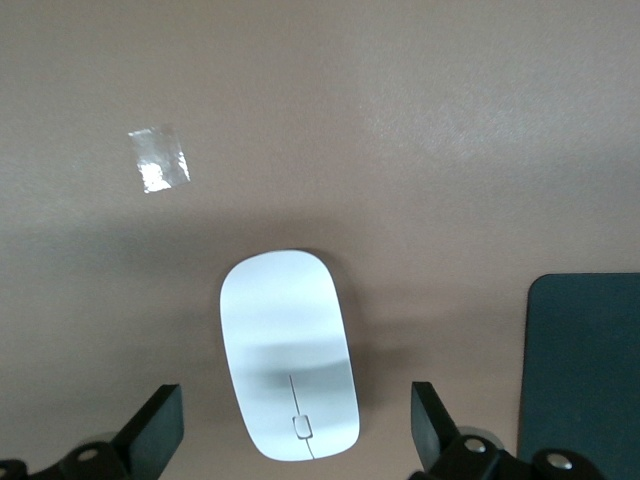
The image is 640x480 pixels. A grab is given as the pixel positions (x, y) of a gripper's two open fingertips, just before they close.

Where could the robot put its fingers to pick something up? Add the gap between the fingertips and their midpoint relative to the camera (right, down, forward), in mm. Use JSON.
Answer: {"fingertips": [[214, 371], [369, 343]], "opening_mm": 81, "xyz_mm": [-16, 59, 200]}

